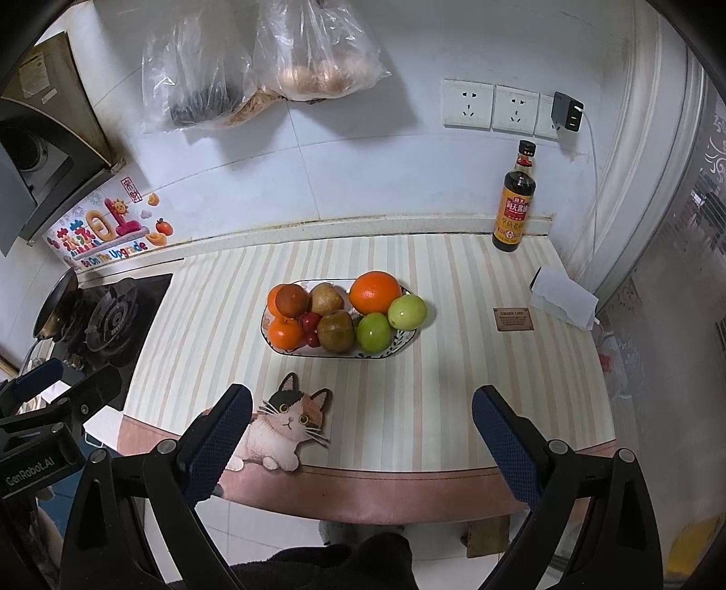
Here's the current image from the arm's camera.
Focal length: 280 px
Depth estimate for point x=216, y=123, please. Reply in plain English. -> Looks like 341mm.
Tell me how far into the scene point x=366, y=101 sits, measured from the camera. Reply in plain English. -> Roughly 371mm from the viewpoint.
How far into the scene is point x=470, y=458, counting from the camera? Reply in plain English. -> 339mm from the camera.
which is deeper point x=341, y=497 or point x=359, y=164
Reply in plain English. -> Point x=359, y=164 is the more distant one.
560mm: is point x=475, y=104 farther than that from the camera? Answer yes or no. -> No
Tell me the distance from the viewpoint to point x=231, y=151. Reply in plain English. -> 446mm from the camera.
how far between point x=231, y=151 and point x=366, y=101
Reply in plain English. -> Around 275mm.
